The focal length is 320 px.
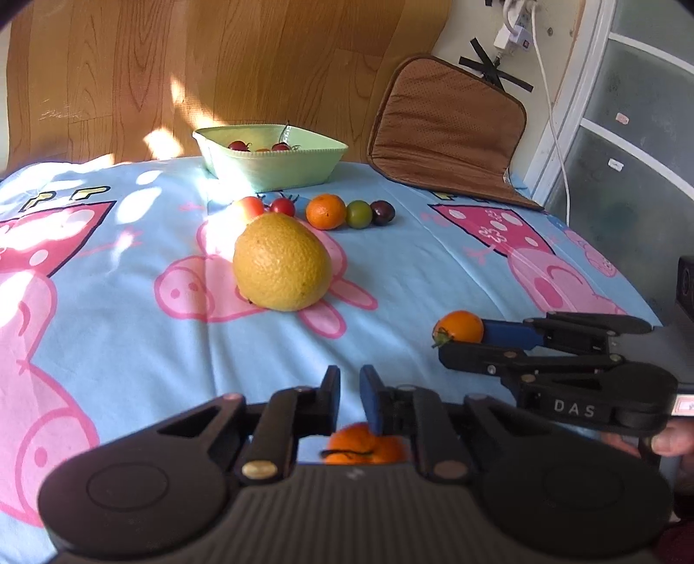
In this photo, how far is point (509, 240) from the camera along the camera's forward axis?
0.405 meters

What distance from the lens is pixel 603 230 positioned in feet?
1.952

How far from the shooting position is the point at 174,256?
228mm

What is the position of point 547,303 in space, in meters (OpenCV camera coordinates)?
(0.211, 0.005, 0.310)

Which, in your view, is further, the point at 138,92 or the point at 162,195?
the point at 138,92

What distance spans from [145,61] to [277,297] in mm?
468

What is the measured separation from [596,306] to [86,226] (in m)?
0.600

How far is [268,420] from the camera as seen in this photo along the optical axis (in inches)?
3.20

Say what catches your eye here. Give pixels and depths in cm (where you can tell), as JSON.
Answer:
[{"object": "green fruit", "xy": [359, 214], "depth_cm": 31.4}, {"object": "large yellow citrus", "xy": [282, 263], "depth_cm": 17.9}, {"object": "small orange fruit", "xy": [365, 445]}, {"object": "green bowl", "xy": [269, 172], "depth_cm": 33.1}, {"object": "orange tomato", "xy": [460, 328], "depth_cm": 20.3}, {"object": "cartoon-print bed sheet", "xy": [130, 347], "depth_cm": 16.0}]

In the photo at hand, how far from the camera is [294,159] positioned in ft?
1.102

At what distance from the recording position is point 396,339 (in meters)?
0.220

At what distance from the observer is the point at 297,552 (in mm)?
37

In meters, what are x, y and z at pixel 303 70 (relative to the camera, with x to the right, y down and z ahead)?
(-0.083, -0.368, 0.422)

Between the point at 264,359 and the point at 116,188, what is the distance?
0.319 metres

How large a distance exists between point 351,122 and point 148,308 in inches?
19.16

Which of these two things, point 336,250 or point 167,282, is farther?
point 336,250

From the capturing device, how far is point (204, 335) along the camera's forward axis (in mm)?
182

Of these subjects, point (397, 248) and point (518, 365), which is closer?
point (518, 365)
